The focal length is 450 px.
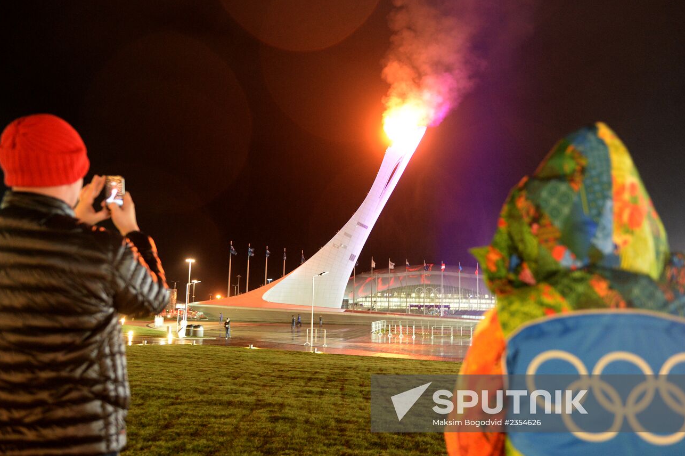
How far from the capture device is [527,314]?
101 centimetres

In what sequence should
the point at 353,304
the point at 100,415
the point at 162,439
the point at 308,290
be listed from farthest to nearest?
1. the point at 353,304
2. the point at 308,290
3. the point at 162,439
4. the point at 100,415

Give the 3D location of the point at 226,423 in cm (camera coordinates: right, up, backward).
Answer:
(-135, -228, -517)

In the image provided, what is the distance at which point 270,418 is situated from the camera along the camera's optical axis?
5.41 metres

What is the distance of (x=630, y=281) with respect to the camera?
0.98 metres

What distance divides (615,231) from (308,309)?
41799 mm

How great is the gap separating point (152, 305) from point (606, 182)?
50.3 inches

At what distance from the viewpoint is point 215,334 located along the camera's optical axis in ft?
78.2

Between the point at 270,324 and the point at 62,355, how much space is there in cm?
4122

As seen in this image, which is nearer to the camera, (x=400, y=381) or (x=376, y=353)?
(x=400, y=381)

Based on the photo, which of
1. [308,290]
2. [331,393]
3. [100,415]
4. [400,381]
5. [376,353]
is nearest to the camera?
[100,415]

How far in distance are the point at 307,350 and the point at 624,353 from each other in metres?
15.2

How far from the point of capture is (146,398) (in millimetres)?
6399

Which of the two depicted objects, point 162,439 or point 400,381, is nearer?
point 162,439

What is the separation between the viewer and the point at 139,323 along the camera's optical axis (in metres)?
40.5

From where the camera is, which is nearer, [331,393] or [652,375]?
[652,375]

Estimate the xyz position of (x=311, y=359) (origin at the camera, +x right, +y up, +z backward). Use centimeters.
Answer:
(-88, -372, -1247)

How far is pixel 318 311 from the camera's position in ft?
137

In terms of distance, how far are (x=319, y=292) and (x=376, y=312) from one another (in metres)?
5.99

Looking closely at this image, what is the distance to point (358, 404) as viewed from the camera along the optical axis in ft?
20.9

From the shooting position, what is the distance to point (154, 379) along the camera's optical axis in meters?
8.17

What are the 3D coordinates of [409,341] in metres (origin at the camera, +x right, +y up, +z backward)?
(3.21, -5.46, -21.25)

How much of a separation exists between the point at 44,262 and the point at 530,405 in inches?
50.0
